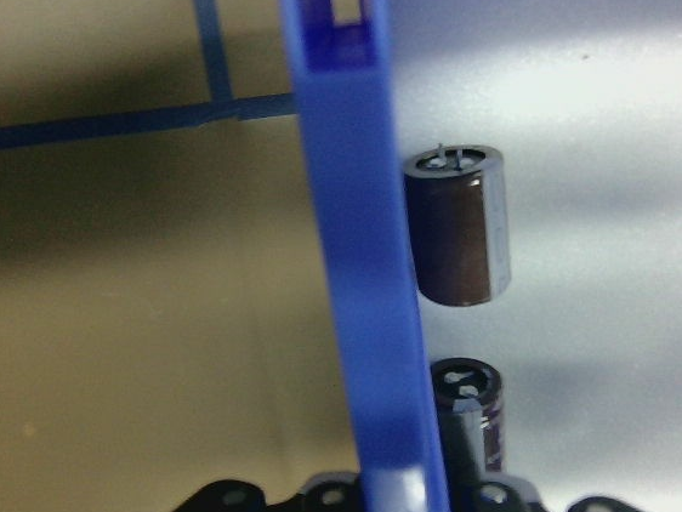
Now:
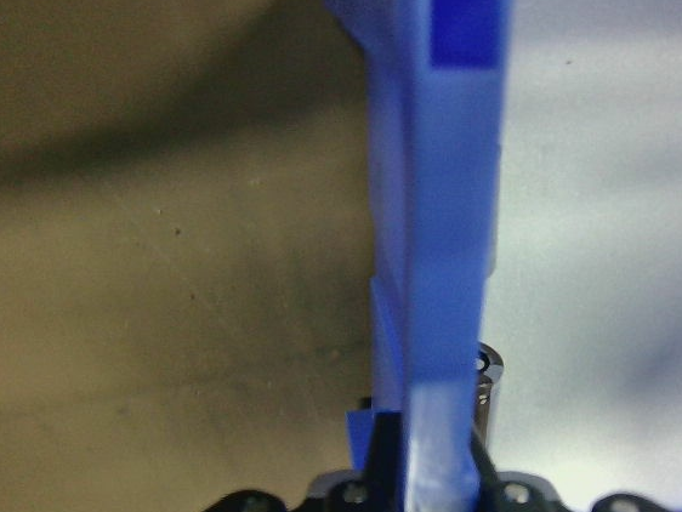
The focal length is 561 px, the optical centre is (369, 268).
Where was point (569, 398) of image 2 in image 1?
out of view
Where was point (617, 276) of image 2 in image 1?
out of view
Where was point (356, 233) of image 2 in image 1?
out of view
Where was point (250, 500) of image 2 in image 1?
on the gripper
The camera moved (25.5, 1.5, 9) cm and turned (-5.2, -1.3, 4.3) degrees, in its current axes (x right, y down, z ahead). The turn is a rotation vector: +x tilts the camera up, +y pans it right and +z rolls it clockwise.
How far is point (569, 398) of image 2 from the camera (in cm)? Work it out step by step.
Match in image 1: out of view, so can't triangulate
Depth by eye ≈ 30.0 cm
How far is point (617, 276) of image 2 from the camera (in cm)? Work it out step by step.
Match in image 1: out of view, so can't triangulate
Depth by eye ≈ 26.6 cm
